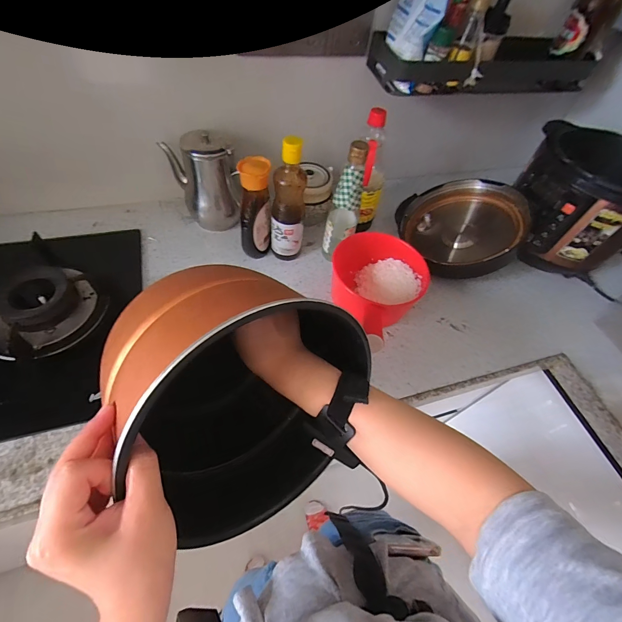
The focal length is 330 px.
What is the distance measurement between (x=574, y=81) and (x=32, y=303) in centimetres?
121.4

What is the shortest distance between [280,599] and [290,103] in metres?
0.907

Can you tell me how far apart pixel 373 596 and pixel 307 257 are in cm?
58.1

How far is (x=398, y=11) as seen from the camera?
612 mm

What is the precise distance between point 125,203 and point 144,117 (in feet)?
0.714

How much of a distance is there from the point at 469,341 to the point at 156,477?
24.00 inches

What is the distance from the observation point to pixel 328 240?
700 millimetres

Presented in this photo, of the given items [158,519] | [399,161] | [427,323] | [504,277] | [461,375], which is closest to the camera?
[158,519]

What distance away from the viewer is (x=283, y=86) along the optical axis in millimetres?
773

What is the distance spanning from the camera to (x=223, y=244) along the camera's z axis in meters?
0.738

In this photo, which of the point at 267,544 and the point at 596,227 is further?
the point at 267,544

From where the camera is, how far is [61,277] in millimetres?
570

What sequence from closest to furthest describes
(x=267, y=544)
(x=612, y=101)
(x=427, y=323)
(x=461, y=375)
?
1. (x=461, y=375)
2. (x=427, y=323)
3. (x=612, y=101)
4. (x=267, y=544)

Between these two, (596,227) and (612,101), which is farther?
(612,101)

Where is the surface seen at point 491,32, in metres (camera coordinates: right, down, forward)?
(0.356, -0.551, 0.656)

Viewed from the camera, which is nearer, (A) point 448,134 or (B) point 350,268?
(B) point 350,268

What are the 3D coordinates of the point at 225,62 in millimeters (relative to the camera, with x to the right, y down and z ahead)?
(-199, -580, 775)

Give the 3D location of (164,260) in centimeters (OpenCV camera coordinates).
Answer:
(-30.5, -10.5, 69.1)

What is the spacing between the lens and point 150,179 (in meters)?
0.800

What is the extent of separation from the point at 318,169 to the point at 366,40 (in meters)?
0.257

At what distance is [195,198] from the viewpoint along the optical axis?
0.702m

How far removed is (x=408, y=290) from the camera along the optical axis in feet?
2.058

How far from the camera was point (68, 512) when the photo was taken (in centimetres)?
18.6
